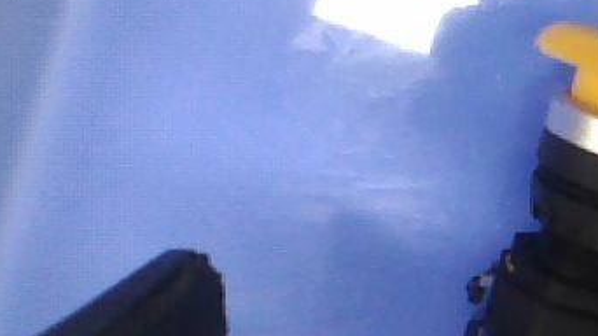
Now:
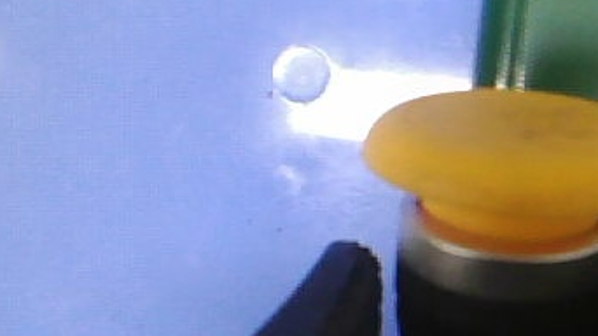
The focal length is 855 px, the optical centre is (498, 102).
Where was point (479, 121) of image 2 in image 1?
moved
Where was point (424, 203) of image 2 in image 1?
moved
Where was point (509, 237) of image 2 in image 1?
moved
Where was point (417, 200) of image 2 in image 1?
moved
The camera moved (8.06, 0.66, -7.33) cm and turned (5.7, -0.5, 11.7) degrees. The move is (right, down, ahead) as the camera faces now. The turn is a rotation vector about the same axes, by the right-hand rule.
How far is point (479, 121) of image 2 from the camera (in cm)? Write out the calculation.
Match in image 1: it moved, so can't triangulate
Estimated depth ≈ 11.9 cm
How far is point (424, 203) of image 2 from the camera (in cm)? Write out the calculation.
Match in image 1: it moved, so can't triangulate
Estimated depth ≈ 11.5 cm
